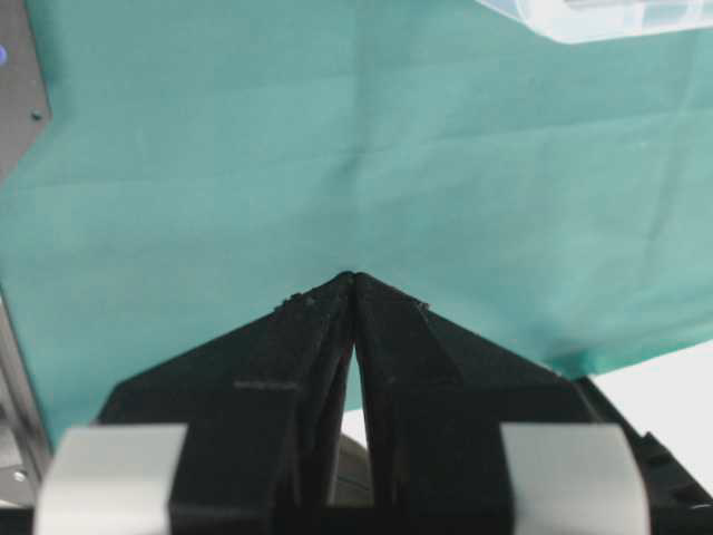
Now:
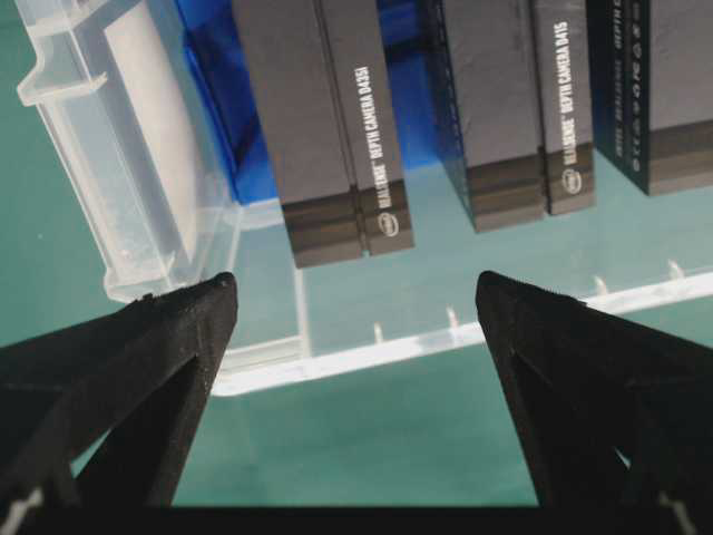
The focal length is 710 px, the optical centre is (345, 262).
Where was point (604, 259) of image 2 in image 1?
out of view
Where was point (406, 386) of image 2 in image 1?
[507, 180]
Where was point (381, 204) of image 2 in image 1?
out of view
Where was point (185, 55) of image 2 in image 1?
out of view
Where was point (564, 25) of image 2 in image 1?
out of view
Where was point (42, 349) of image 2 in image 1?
on the gripper
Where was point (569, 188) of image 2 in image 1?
out of view
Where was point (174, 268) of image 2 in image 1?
out of view
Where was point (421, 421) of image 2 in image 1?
[509, 221]
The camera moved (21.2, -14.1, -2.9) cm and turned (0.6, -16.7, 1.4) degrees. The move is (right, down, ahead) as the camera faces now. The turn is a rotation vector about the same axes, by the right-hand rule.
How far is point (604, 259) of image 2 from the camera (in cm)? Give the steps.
In image 1: out of view, so can't triangulate
Estimated depth ≈ 29.5 cm
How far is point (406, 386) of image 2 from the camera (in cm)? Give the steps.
In image 1: (507, 180)
Lens distortion: small
Without the rotation = (507, 180) rotated by (-0.6, 16.7, -1.4) degrees = (745, 171)
Shift in x = 745 − 406 = 339 px
Pixels from centre = 745 − 345 = 400 px
Depth = (focal length × move right − pixels from centre × move ahead) / shift = (710 × 21.2 − 400 × (-2.9)) / 339 = (15052 − (-1160)) / 339 = 16212 / 339 = 47.8 cm
